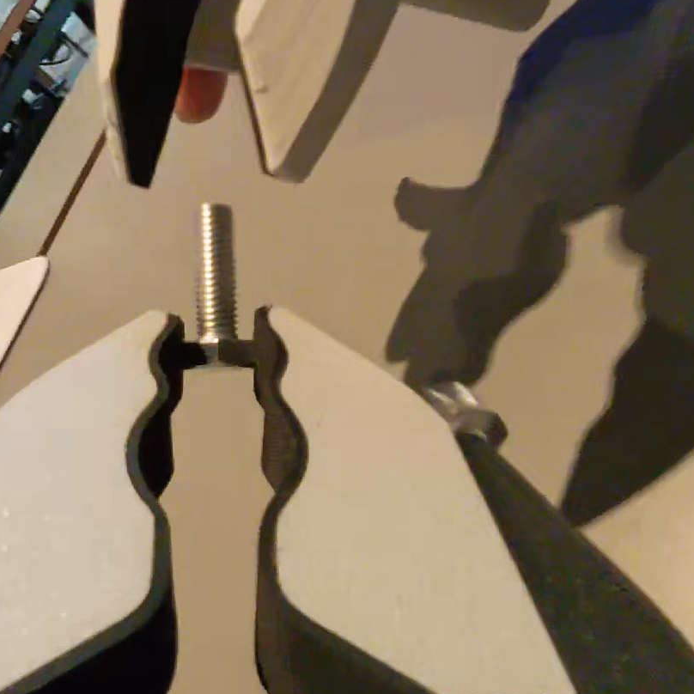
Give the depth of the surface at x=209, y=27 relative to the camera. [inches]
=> 6.0 inches
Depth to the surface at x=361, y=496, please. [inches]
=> 3.5 inches
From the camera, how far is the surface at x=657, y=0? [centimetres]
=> 23.2 centimetres
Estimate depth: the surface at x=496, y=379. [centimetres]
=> 19.2 centimetres
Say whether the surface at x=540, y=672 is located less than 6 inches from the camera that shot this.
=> yes
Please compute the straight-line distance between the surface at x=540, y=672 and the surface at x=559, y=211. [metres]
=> 0.160 metres
